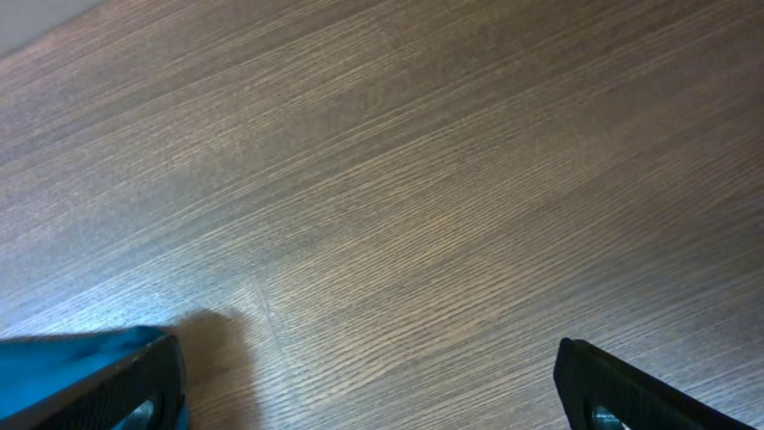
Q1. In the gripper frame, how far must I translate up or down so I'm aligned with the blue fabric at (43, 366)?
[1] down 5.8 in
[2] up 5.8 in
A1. [1] down 5.8 in

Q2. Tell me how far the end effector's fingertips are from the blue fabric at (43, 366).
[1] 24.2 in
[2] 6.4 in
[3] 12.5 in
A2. [3] 12.5 in

